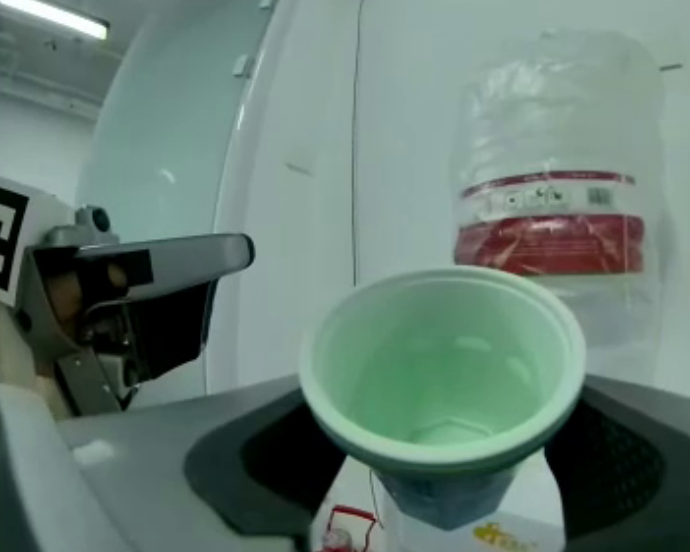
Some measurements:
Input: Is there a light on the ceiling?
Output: Yes, a long light is on the ceiling at the top left.
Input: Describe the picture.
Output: A gripper holds a pale green-looking cup in a white room, with a clear plastic-wrapped package with a red band behind it and a mechanical device on the left.
Input: Give the 3D distance separating the cup located at 439,362 and the spot at pixel 466,287.
Output: 33 mm
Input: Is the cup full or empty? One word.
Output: Empty
Input: The spot at pixel 427,144 vs the cup located at 439,362: is the first one nearer the camera?
Output: Nope
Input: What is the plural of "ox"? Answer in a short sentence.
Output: The plural of "ox" is "oxen".
